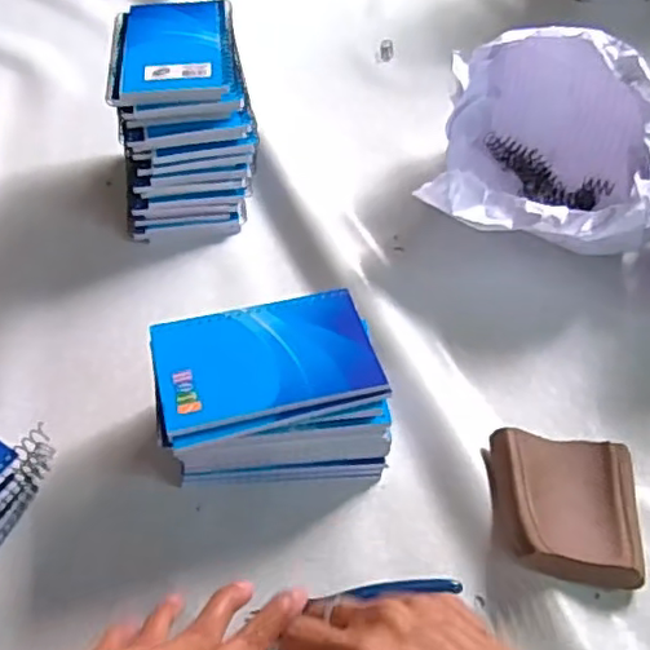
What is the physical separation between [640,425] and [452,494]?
0.147 m

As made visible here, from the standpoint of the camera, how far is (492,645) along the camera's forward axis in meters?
0.314

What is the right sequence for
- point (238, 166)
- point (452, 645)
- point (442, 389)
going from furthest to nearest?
point (238, 166)
point (442, 389)
point (452, 645)

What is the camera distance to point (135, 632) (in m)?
0.370

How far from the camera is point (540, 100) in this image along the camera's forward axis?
691 mm

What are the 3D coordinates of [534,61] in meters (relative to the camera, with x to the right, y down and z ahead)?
(0.191, -0.243, 0.679)

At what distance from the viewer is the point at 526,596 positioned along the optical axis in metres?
0.446

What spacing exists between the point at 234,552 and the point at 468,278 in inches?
11.59

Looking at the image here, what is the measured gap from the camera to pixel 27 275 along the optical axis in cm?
59.0

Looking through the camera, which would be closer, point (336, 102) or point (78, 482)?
point (78, 482)

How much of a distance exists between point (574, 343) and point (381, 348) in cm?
14.9

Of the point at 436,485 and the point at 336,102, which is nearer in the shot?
the point at 436,485

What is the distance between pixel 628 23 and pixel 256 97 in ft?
1.707

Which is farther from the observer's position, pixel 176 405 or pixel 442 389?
pixel 442 389

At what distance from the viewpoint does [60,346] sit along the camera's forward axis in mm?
553

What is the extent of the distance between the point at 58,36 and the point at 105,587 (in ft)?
2.142

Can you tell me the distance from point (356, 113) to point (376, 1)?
245mm

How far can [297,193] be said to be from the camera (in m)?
0.646

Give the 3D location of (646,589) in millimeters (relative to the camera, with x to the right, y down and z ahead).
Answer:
(187, 154, 457)

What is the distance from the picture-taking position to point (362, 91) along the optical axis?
2.543 feet

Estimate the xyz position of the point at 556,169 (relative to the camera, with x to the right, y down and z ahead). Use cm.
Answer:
(21.7, -14.7, 70.5)

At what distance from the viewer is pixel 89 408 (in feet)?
1.701

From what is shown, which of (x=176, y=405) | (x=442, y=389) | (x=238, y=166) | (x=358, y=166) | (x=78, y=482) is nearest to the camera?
(x=176, y=405)
